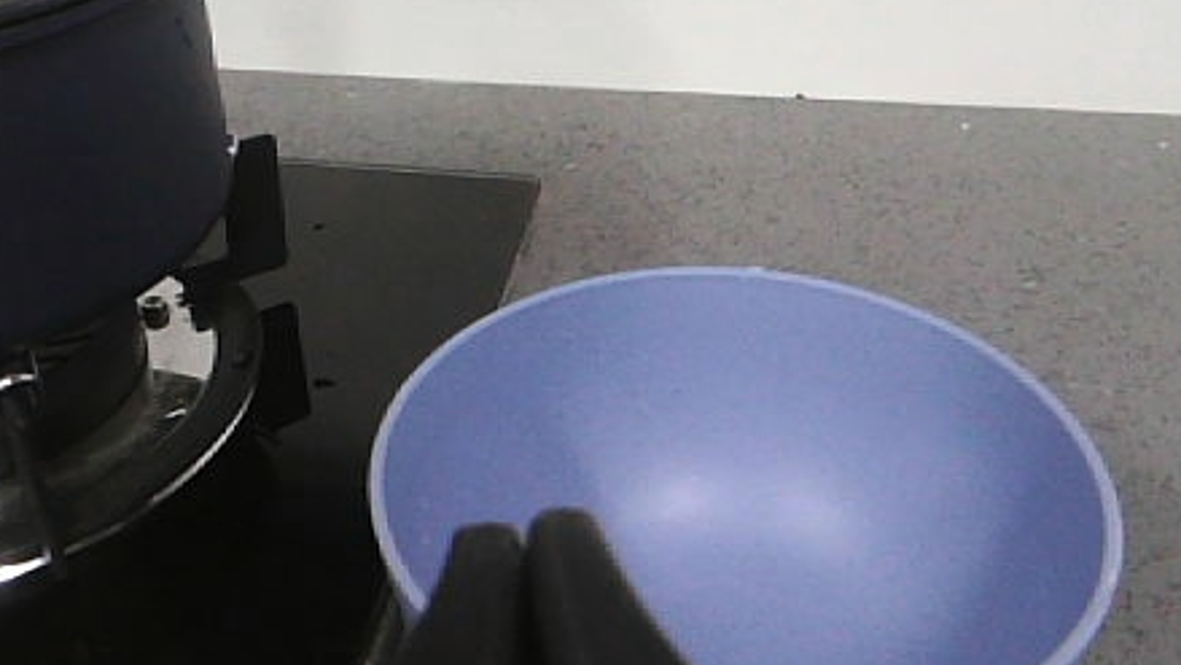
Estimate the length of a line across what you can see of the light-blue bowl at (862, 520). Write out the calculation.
Actual size ≈ 14.7 cm
Edges: (438, 351), (1076, 664)
Size in the image = √((1076 − 438)² + (664 − 351)²) = 711 px
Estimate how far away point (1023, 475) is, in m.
0.290
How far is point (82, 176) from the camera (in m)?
0.311
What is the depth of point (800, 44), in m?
0.593
